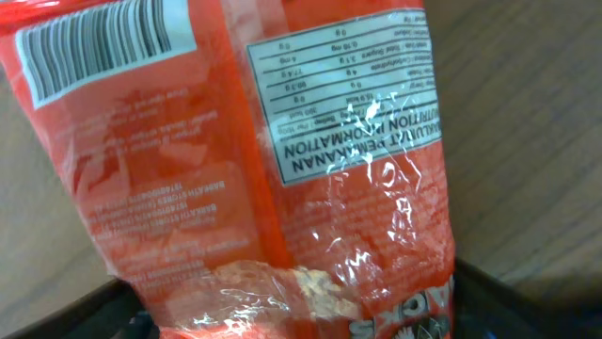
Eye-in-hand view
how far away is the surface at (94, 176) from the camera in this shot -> 2.5 in
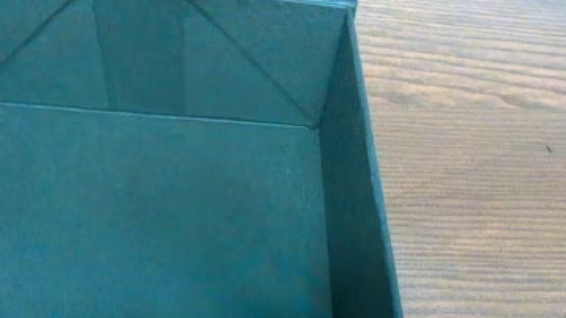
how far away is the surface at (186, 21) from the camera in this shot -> 9.6 in
